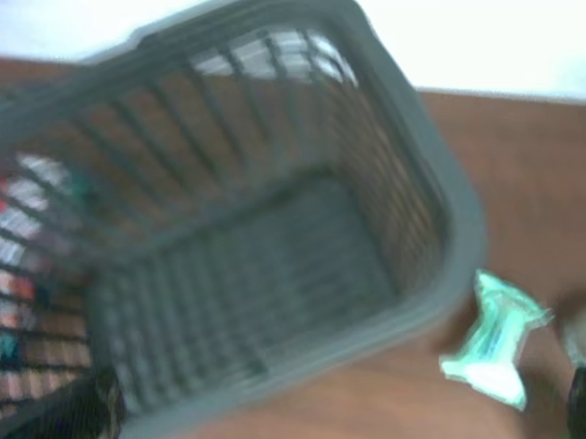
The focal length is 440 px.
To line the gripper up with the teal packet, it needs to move 13.4 cm right.
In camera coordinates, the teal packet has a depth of 45.1 cm.
